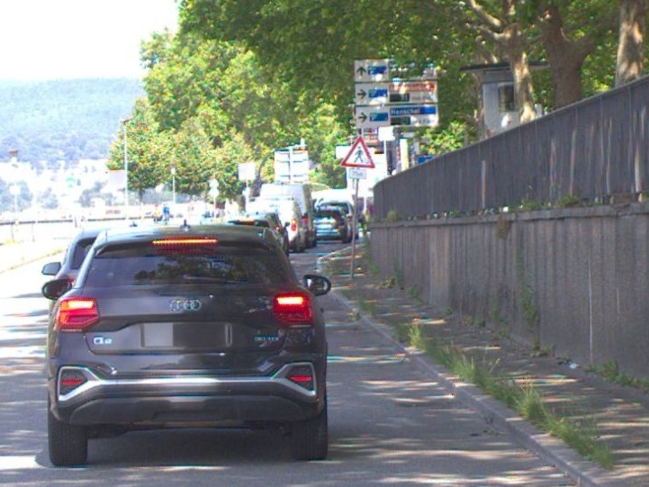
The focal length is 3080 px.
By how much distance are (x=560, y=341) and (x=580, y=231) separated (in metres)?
1.88

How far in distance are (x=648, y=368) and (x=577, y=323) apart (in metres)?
5.96

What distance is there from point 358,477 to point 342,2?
53421mm

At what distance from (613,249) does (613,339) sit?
2.63 ft

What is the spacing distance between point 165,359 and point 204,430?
0.54m

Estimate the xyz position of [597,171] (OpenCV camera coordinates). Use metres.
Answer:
(2.68, -0.70, 30.30)

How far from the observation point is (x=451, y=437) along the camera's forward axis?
21840 millimetres

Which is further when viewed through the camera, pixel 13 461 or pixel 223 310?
pixel 13 461

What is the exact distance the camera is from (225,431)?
18884 millimetres

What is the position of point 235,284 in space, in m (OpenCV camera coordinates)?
(-0.54, 0.25, 18.79)

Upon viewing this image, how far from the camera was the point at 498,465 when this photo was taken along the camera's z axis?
1900cm

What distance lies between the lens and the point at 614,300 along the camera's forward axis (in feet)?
90.5

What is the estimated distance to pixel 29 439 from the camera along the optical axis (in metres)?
22.3

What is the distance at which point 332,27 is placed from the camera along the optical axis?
72236 millimetres

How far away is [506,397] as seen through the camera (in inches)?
985

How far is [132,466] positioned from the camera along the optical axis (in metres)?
19.6

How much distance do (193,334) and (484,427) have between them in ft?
16.5

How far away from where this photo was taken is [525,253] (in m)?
37.1

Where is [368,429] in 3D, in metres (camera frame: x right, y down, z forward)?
(0.33, 1.38, 23.00)
